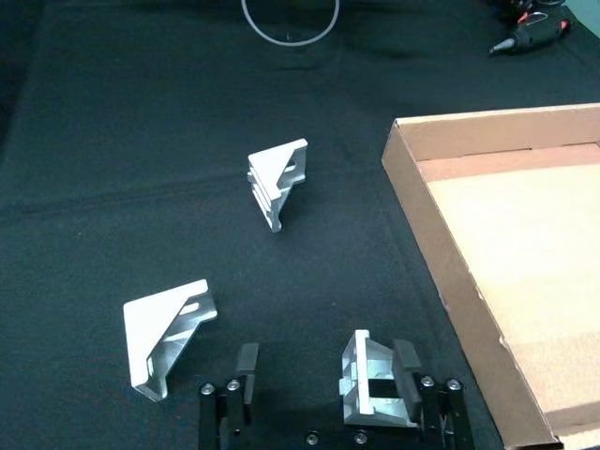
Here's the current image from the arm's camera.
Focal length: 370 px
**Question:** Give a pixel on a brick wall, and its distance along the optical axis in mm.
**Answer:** no brick wall in this image

